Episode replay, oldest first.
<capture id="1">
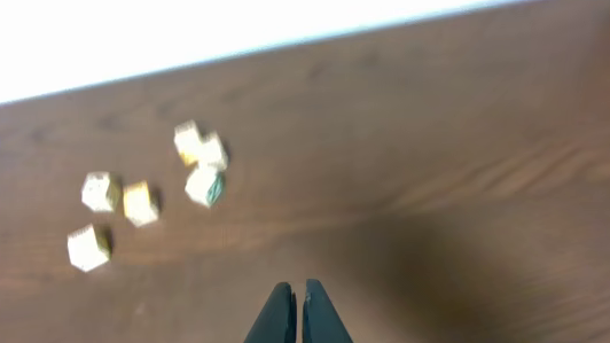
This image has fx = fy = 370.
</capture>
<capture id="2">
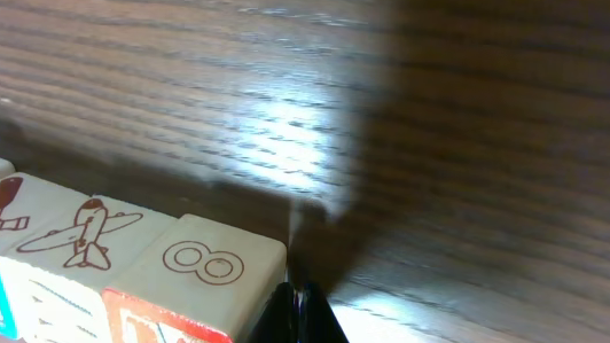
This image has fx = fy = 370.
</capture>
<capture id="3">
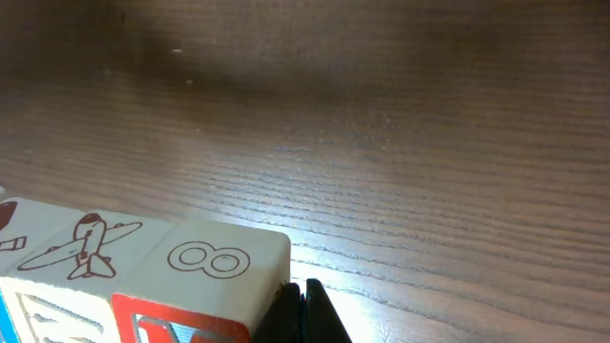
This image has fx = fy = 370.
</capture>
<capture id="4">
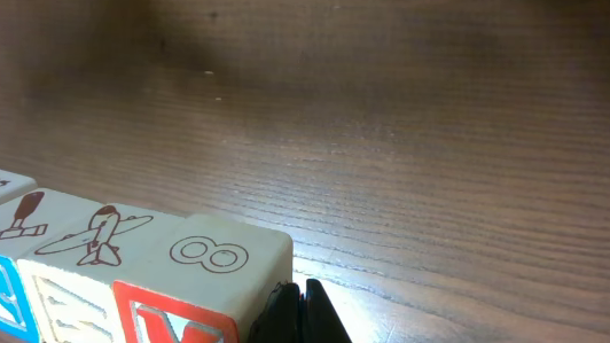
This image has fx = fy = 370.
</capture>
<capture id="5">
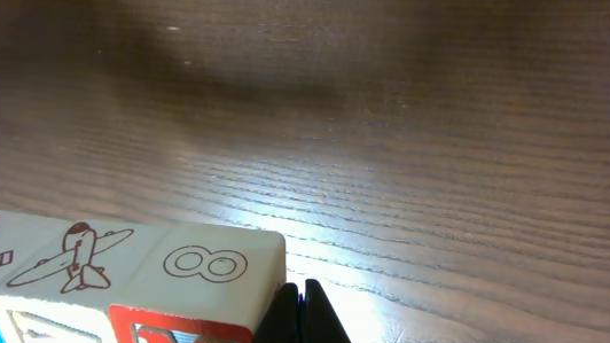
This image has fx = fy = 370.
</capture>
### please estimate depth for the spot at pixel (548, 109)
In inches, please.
6.1 in.

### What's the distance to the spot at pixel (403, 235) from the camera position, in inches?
6.9 in.

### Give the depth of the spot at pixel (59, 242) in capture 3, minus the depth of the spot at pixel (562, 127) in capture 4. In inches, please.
-3.8 in.

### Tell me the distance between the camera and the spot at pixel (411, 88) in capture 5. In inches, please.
6.4 in.

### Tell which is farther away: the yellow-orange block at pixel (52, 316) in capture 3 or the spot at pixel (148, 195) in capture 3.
The spot at pixel (148, 195) in capture 3.

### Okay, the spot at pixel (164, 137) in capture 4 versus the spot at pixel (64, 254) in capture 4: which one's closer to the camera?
The spot at pixel (64, 254) in capture 4.

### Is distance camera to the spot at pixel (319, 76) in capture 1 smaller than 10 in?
No.

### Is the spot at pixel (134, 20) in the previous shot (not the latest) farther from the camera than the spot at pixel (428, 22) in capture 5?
Yes.

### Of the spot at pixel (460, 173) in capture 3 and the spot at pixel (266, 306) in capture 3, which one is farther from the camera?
The spot at pixel (460, 173) in capture 3.

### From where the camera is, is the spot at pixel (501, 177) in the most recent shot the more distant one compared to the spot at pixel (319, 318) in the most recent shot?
Yes.

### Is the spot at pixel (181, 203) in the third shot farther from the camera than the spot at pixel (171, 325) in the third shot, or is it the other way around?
The spot at pixel (181, 203) in the third shot.

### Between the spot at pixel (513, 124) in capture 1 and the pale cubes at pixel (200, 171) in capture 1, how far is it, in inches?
15.8 in.

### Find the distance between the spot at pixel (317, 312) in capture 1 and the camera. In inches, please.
3.0 in.

